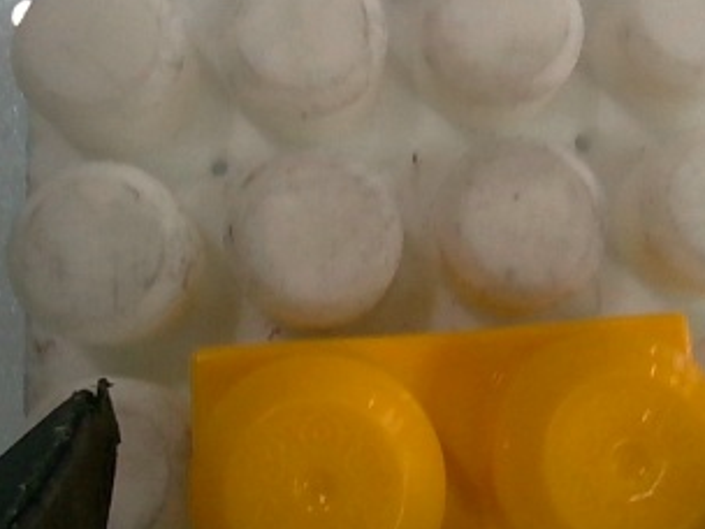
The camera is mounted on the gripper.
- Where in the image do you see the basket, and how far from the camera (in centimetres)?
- Not in frame
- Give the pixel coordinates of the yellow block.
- (460, 462)
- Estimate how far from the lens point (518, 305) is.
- Around 12.4 centimeters
